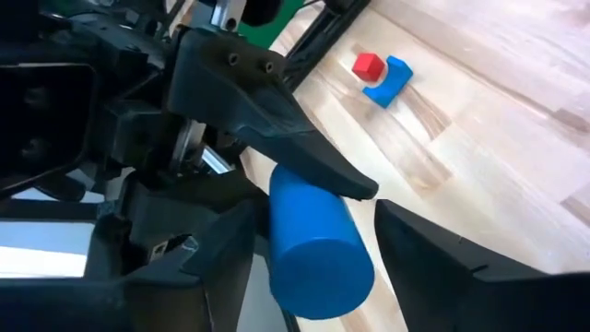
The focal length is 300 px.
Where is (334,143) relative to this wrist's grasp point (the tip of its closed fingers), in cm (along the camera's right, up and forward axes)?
(5.2, 5.1, 35.3)

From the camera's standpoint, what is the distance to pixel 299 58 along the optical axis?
54.6 centimetres

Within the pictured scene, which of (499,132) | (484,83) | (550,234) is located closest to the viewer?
(550,234)

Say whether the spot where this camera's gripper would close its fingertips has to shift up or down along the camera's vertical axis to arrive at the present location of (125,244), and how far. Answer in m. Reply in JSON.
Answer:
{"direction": "down", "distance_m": 0.018}

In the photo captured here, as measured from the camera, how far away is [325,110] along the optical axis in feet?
1.641

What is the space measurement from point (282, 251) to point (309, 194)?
2.6 cm

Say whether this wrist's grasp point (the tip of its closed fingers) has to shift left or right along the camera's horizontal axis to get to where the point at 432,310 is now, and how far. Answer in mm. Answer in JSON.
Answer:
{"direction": "right", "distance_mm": 23}

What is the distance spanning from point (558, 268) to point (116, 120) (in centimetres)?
33.1

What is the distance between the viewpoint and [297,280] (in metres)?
0.079

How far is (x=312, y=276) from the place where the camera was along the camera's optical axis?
0.079 metres

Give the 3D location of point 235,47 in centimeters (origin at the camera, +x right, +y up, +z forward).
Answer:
(-2.1, 4.3, 11.0)

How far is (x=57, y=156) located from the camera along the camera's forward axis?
0.363ft

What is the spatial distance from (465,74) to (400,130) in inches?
3.84

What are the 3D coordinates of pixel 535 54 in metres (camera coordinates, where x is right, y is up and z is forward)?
(0.252, 0.114, 0.308)

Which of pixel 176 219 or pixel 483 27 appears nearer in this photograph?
pixel 176 219

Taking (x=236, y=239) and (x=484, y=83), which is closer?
(x=236, y=239)

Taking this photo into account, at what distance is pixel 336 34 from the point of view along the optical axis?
0.531m

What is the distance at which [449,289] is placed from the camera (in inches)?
2.61

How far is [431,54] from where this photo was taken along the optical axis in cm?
39.4

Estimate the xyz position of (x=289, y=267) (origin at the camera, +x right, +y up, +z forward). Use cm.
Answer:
(-0.1, -2.7, 7.8)

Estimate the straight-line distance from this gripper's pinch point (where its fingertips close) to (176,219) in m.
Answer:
0.060

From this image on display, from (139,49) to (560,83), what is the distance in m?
0.360

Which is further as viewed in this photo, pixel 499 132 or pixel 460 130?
pixel 460 130

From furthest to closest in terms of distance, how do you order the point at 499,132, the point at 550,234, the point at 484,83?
1. the point at 484,83
2. the point at 499,132
3. the point at 550,234

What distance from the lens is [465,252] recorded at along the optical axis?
0.068 metres

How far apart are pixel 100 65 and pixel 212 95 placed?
0.046 meters

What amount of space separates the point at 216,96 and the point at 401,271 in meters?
0.083
